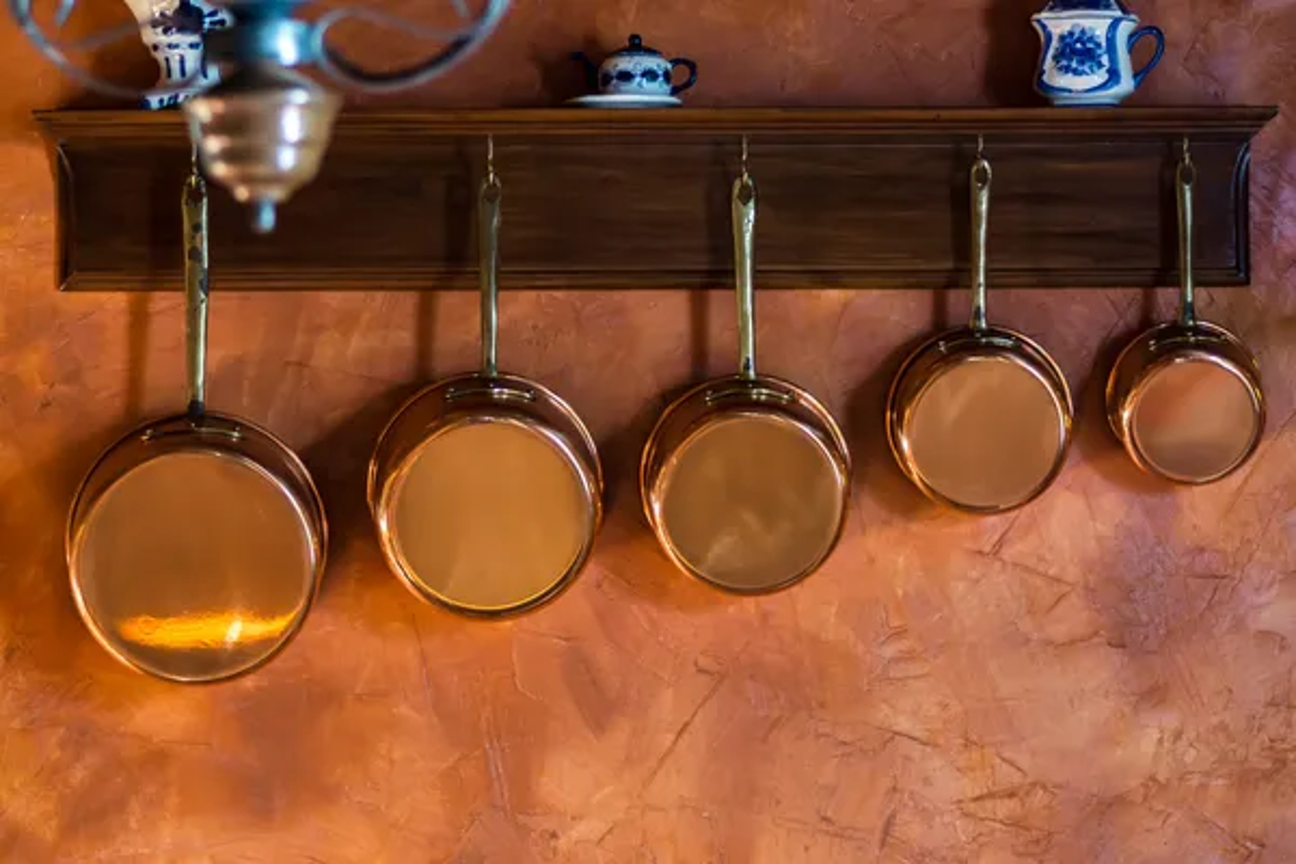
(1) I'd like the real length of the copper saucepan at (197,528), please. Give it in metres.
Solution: 0.37 meters
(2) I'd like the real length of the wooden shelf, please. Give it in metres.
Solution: 0.88 meters
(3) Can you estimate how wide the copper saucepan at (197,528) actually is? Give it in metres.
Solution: 0.19 meters
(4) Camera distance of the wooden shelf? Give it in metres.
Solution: 1.66 meters
